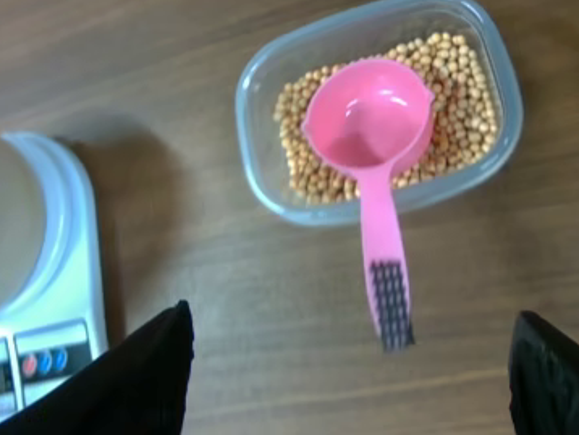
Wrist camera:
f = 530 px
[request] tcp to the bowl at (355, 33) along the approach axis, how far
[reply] Roughly 24.5 centimetres.
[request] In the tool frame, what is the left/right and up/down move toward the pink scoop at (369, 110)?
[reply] Right: 0.9 centimetres, down: 4.6 centimetres.
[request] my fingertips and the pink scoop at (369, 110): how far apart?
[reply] Roughly 23.9 centimetres.
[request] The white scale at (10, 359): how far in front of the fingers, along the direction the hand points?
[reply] Roughly 21.3 centimetres.
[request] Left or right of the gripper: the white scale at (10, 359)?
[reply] Left.
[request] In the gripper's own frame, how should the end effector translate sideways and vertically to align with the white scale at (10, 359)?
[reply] Left: 25.8 centimetres, down: 23.8 centimetres.
